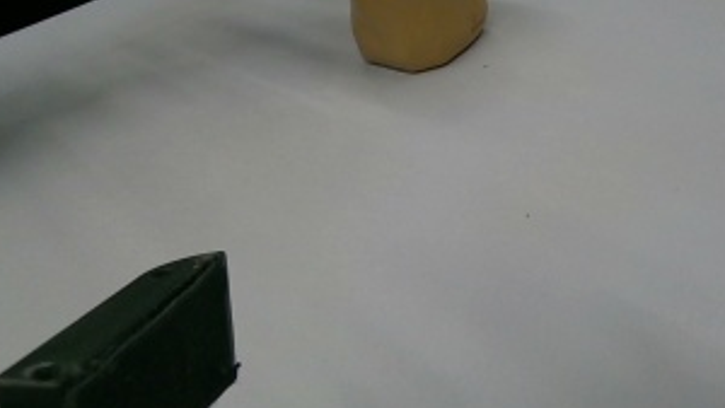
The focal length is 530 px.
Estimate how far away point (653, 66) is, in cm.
27.3
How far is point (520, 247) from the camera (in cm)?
20.3
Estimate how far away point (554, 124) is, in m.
0.253
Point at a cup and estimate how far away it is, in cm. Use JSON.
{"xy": [412, 1], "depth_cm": 27.9}
